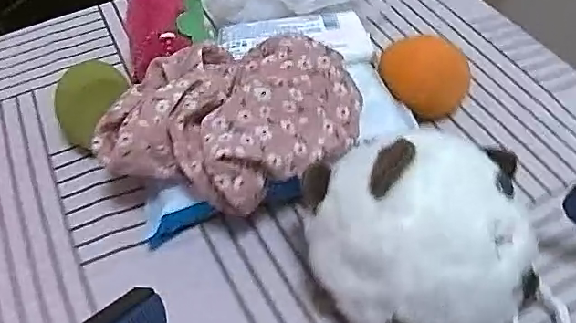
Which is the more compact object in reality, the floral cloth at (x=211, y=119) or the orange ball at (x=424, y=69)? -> orange ball
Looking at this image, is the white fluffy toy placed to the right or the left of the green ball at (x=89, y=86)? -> right
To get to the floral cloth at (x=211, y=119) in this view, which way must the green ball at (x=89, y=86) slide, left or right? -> right
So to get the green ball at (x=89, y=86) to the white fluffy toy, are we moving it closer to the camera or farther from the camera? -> closer
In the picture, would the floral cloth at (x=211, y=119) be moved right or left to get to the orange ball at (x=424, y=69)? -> right
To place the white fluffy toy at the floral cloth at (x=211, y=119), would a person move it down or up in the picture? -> up
